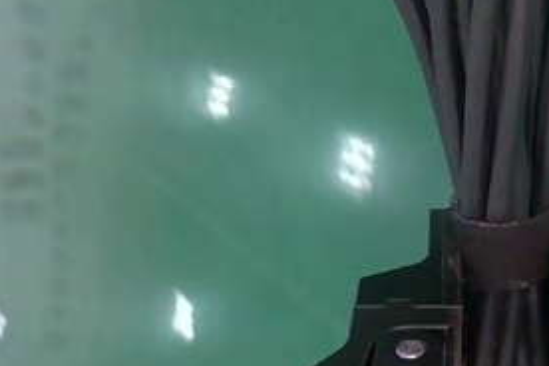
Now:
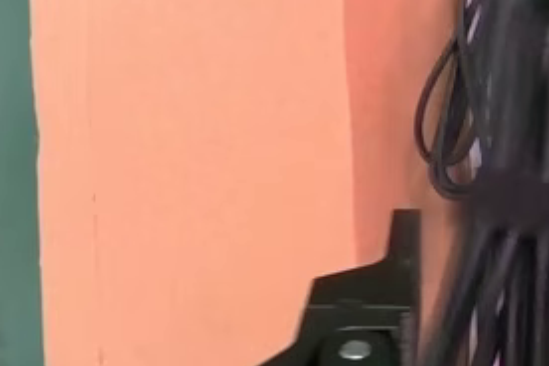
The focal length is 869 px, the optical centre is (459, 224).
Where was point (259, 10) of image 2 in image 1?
out of view
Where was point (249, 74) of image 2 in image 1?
out of view
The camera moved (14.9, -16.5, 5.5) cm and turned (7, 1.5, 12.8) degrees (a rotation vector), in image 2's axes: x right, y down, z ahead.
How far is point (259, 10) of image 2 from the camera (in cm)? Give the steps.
In image 1: out of view, so can't triangulate
Depth by eye: about 31.7 cm
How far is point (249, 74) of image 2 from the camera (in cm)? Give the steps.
In image 1: out of view, so can't triangulate
Depth by eye: about 32.7 cm
